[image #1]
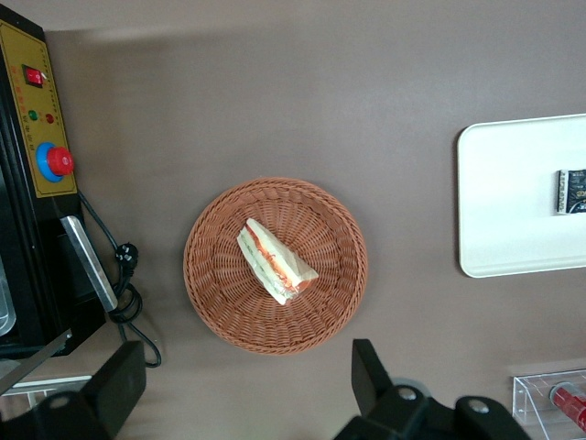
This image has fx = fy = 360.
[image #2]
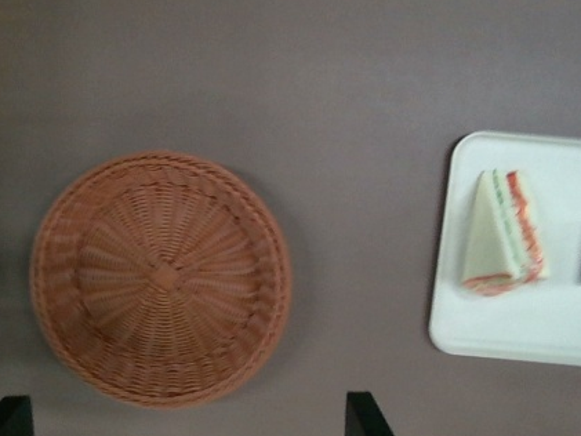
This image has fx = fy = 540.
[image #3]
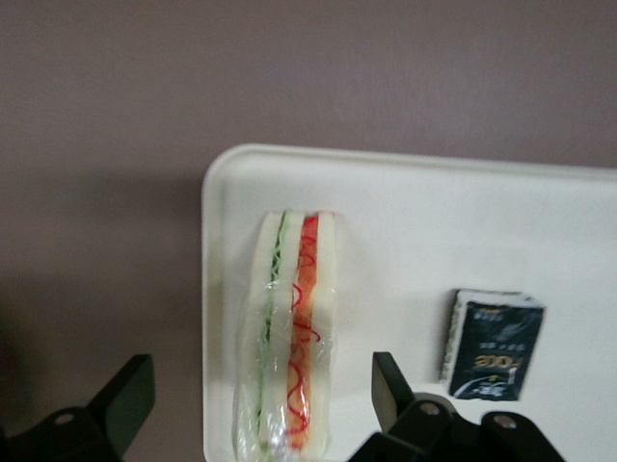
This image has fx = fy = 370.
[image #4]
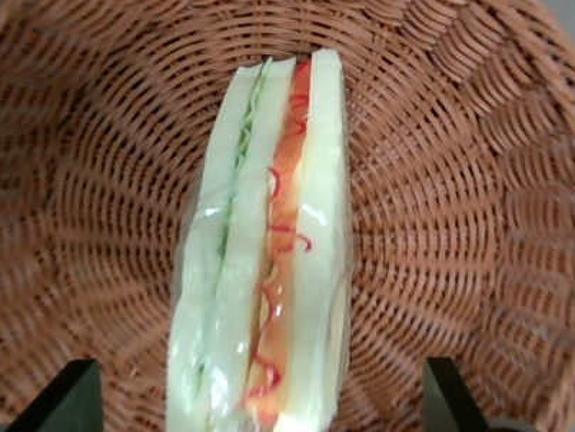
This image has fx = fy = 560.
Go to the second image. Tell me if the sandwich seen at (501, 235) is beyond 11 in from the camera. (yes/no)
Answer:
Yes
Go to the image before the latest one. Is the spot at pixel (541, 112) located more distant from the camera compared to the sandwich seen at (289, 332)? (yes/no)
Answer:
Yes
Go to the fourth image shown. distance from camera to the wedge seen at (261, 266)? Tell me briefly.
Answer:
The wedge seen at (261, 266) sits 7.2 in from the camera.
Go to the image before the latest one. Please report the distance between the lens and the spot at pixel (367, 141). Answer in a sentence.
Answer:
The z-distance from the camera to the spot at pixel (367, 141) is 9.8 in.
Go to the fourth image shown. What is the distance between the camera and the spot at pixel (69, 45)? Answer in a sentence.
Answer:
The camera sees the spot at pixel (69, 45) at a depth of 9.4 in.
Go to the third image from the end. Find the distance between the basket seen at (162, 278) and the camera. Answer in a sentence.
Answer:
Along the camera's viewing axis, the basket seen at (162, 278) is 25.1 in out.
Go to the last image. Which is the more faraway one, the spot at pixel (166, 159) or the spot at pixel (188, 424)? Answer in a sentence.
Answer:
Of the spot at pixel (166, 159) and the spot at pixel (188, 424), the camera is farther from the spot at pixel (166, 159).
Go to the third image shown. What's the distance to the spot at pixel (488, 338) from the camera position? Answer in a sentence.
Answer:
Measured from the camera, the spot at pixel (488, 338) is 10.0 in away.
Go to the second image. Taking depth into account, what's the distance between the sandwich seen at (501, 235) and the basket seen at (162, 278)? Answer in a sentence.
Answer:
In the real scene, the sandwich seen at (501, 235) and the basket seen at (162, 278) are separated by 15.7 in, point to point.
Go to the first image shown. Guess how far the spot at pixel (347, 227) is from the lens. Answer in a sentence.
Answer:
The z-distance from the camera to the spot at pixel (347, 227) is 22.3 in.
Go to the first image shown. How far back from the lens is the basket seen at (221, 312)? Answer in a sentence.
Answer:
The basket seen at (221, 312) has a depth from the camera of 23.8 in.
